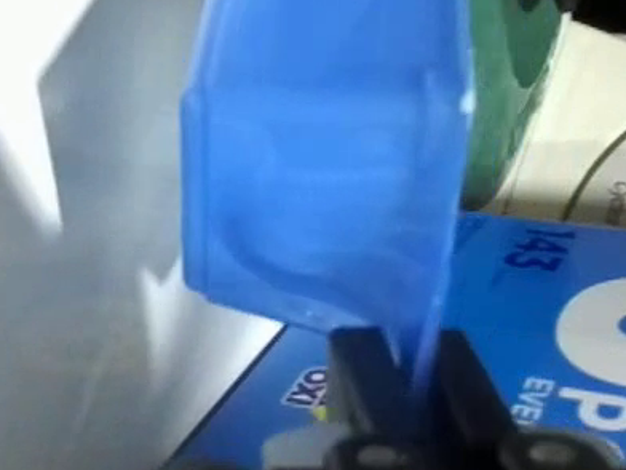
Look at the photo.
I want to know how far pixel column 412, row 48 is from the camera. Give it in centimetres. 16.3 centimetres
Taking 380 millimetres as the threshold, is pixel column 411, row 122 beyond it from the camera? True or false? false
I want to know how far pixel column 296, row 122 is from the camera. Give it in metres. 0.161 metres
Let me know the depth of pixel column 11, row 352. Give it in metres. 0.243 metres
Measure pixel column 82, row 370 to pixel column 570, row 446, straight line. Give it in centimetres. 16.1 centimetres
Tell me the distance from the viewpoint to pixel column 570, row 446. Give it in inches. 5.2 inches
